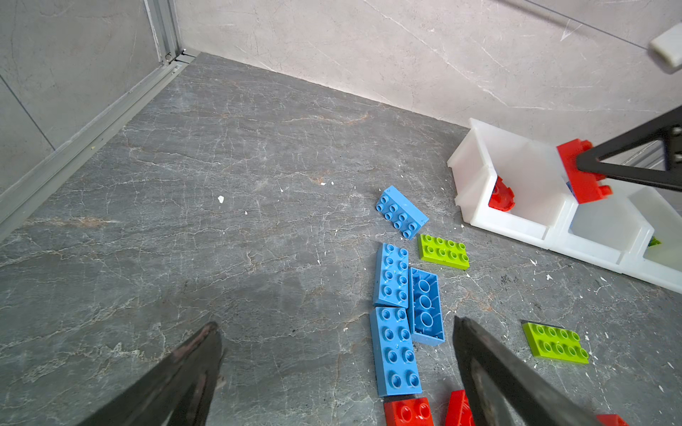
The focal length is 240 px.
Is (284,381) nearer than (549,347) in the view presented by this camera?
Yes

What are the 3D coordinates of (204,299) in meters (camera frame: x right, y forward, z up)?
(-0.122, 0.214, -0.081)

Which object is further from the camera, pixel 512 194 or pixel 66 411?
pixel 512 194

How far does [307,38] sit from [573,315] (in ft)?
1.978

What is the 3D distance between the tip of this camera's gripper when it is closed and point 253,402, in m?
0.141

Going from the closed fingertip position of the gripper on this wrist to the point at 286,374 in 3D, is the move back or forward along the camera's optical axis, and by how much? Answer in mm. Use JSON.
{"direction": "forward", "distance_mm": 102}

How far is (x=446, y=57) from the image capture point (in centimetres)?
49.6

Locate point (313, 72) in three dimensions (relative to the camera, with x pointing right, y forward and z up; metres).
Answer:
(-0.060, 0.521, 0.267)

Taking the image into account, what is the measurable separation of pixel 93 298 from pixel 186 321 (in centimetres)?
7.5

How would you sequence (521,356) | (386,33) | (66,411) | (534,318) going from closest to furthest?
(66,411)
(521,356)
(534,318)
(386,33)

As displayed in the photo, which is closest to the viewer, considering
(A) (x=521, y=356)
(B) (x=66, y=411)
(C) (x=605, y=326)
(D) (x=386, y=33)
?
(B) (x=66, y=411)

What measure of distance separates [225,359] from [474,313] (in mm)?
260

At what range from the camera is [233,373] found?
18.8 cm

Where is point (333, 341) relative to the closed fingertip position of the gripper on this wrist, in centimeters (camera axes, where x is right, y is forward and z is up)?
(-0.6, 12.6, -6.8)

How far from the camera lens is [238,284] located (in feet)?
0.750

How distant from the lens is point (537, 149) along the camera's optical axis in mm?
395

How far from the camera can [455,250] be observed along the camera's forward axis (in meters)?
0.312

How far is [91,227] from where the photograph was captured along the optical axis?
22.6cm

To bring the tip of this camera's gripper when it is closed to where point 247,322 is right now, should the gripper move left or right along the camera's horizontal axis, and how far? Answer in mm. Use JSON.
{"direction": "left", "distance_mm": 82}

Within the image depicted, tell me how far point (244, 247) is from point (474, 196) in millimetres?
307

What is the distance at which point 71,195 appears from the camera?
239mm

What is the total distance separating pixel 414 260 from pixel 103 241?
324mm

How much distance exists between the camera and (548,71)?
1.671 ft

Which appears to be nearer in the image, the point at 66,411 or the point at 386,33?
the point at 66,411

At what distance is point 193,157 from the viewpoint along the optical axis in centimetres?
30.6

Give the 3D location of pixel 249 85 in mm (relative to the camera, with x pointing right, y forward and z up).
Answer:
(-168, 439, 204)

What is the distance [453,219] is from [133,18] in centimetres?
61.0
